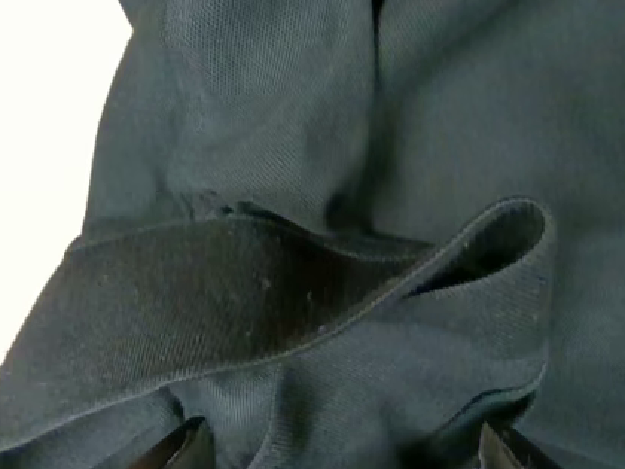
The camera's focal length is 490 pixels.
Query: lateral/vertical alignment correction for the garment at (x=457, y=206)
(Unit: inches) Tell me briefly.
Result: 1.3 in to the right and 1.0 in up, roughly.
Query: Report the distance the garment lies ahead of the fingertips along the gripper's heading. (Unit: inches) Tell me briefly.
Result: About 2.7 in, forward only.
